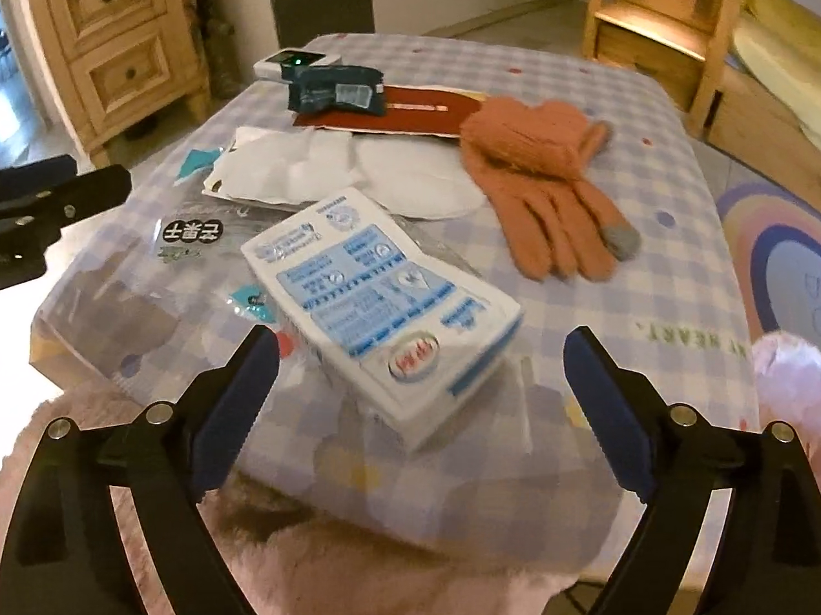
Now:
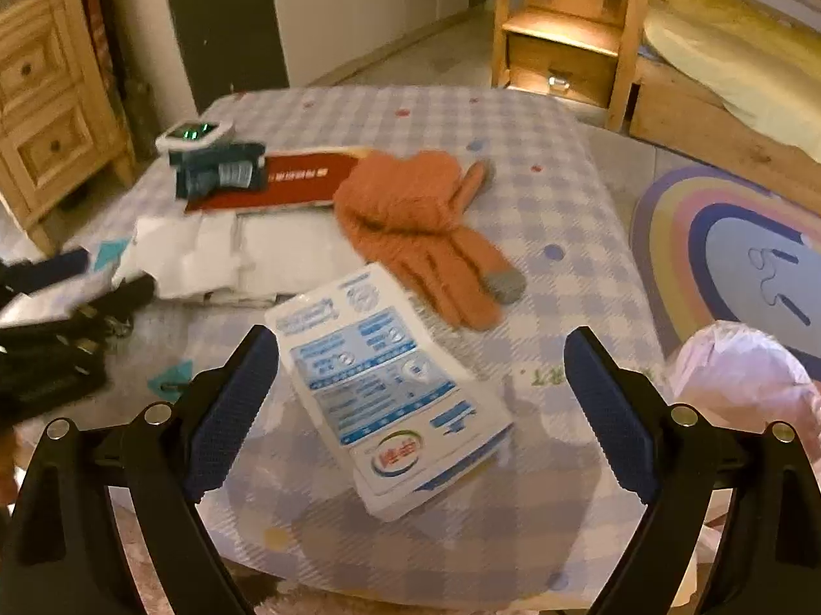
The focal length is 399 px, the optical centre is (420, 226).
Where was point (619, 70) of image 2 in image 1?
[705, 74]
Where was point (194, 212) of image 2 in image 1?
[304, 126]
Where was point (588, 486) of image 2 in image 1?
hidden
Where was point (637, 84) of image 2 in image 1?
[720, 92]
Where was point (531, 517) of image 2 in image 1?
hidden
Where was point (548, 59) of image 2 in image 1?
[636, 54]
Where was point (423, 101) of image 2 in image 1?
[533, 63]
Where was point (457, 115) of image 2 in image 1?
[568, 80]
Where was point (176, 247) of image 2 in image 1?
[283, 156]
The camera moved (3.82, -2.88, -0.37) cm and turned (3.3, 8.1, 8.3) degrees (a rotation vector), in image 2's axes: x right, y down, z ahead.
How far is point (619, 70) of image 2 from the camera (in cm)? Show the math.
In image 1: (705, 74)
Lens distortion: too large to triangulate
Estimated depth ≈ 106.7 cm
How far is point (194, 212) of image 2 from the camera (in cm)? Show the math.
In image 1: (304, 126)
Lens distortion: too large to triangulate
Estimated depth ≈ 24.9 cm
